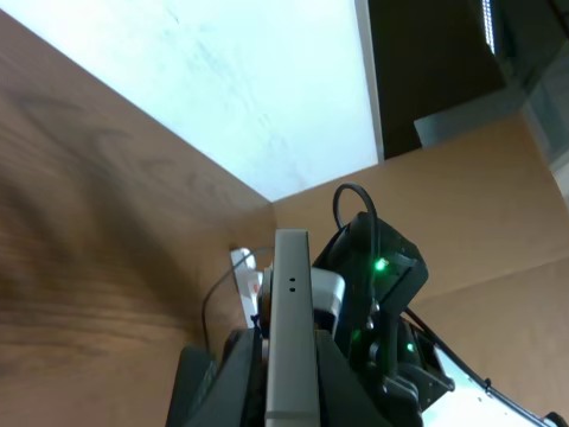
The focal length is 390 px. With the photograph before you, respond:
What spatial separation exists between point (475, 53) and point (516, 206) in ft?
1.403

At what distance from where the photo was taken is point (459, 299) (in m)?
0.996

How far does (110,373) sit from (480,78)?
3.750 feet

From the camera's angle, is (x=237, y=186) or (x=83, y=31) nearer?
(x=83, y=31)

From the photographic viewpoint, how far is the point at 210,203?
77.2 cm

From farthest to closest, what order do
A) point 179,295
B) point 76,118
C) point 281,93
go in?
1. point 281,93
2. point 179,295
3. point 76,118

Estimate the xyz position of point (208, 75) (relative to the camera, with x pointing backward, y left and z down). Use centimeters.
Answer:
(-58.1, 11.4, -20.7)

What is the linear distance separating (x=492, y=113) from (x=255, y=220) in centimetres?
80.2

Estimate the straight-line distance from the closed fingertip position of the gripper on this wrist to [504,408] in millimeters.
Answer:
330

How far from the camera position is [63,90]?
45.3 cm

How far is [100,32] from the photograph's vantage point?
0.460 m

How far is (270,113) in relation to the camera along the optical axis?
72.6 centimetres

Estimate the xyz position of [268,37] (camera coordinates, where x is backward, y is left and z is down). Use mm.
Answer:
(-535, 22, -245)

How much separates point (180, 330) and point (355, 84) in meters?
0.507

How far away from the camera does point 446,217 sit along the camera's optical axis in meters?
1.049

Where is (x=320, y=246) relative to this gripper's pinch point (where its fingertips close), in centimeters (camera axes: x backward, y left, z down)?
(-109.7, -11.0, 6.7)

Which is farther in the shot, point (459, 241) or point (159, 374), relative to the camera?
point (459, 241)

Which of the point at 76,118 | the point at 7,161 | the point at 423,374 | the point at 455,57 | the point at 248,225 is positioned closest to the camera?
the point at 423,374

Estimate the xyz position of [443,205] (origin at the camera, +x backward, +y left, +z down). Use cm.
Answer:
(-105.7, -44.5, -2.2)

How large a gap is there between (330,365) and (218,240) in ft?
2.274

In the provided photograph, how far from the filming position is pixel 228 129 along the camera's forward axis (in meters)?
0.749

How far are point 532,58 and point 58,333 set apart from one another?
3.240 meters

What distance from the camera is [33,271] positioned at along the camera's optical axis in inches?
13.26

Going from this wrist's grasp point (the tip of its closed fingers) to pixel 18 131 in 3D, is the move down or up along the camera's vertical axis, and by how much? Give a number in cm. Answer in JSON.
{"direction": "up", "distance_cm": 11.2}

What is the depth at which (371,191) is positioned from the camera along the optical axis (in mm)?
1148

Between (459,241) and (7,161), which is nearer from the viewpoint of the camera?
(7,161)

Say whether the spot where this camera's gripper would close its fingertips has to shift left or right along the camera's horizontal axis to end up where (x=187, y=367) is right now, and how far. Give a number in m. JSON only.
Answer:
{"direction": "left", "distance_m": 0.056}
